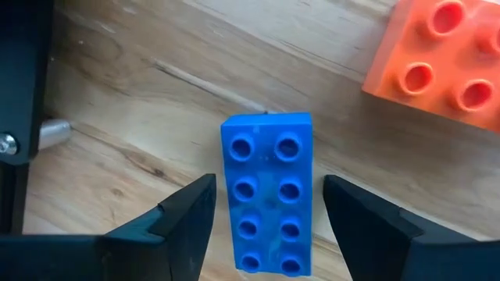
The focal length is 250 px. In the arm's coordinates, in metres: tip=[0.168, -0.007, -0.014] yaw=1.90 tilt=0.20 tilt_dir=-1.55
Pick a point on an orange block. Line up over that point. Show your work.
Orange block: at (434, 72)
Where the gripper would land: (275, 186)
Gap right in the image ≈ 0.045 m
Gap up in the image ≈ 0.049 m
Image right, in the arm's axes = (cos(yaw), sin(yaw)) = (cos(1.90), sin(1.90)) = (-0.323, 0.946)
Image up, in the arm's axes = (-sin(yaw), cos(yaw)) = (-0.946, -0.323)
Move = gap right × image right + gap up × image up = 0.045 × (-0.323, 0.946) + 0.049 × (-0.946, -0.323) = (-0.061, 0.027) m
New position = tip + move = (0.168, -0.007) + (-0.061, 0.027) = (0.107, 0.020) m
Length of the move = √((-0.061)² + 0.027²) = 0.067 m
Lined up to begin with (within 0.02 m)? 0.067 ≥ 0.02, so no
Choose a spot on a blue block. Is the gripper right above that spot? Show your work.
Blue block: at (266, 139)
Where the gripper would land: (275, 186)
Gap right in the image ≈ -0.002 m
Gap up in the image ≈ 0.026 m
Image right, in the arm's axes = (cos(yaw), sin(yaw)) = (cos(1.90), sin(1.90)) = (-0.323, 0.946)
Image up, in the arm's axes = (-sin(yaw), cos(yaw)) = (-0.946, -0.323)
Move = gap right × image right + gap up × image up = -0.002 × (-0.323, 0.946) + 0.026 × (-0.946, -0.323) = (-0.024, -0.010) m
New position = tip + move = (0.168, -0.007) + (-0.024, -0.010) = (0.144, -0.017) m
Length of the move = √((-0.024)² + (-0.010)²) = 0.026 m
Lined up (within 0.02 m)? 0.026 ≥ 0.02, so no
